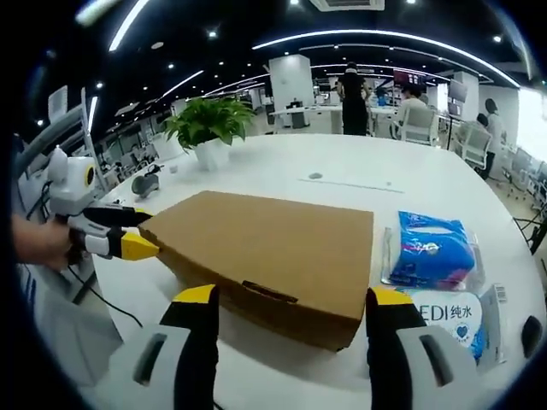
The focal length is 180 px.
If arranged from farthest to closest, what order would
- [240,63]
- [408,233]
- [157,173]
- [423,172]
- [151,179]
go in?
[240,63]
[157,173]
[151,179]
[423,172]
[408,233]

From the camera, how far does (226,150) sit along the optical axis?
72.0 centimetres

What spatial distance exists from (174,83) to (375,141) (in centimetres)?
630.3

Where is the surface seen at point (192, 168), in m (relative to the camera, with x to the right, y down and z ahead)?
(-0.471, -0.197, 0.788)

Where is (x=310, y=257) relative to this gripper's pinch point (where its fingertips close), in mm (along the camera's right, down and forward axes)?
(6, -18, 5)

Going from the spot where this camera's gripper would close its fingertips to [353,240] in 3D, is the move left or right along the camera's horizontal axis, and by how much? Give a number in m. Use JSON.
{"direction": "right", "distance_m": 0.046}

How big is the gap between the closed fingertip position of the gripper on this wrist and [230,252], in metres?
0.064

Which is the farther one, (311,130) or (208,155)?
(311,130)

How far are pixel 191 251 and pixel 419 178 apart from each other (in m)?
0.597

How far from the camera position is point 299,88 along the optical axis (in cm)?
459.6

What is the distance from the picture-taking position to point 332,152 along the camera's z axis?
689mm

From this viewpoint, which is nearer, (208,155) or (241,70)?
(208,155)

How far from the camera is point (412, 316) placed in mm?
63

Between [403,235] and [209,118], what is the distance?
698 millimetres

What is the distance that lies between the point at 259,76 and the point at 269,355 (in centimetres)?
685.5

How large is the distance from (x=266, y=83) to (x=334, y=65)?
250.7 centimetres

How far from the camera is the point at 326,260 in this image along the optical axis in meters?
0.128

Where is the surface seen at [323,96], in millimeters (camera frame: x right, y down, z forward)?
(1116, -3495, 4787)

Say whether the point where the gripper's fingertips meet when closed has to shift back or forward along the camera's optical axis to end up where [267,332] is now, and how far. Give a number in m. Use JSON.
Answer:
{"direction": "forward", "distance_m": 0.056}

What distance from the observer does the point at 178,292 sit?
238 mm

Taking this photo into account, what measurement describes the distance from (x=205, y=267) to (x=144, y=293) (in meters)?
0.257

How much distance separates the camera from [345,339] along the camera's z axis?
93 millimetres

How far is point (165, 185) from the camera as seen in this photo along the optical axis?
2.196ft

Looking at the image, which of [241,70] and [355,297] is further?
[241,70]

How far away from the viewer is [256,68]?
4.783m

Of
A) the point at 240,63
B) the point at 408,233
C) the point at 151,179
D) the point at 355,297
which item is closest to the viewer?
the point at 355,297

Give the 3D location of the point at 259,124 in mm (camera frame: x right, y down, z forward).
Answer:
(-855, -2536, 4960)
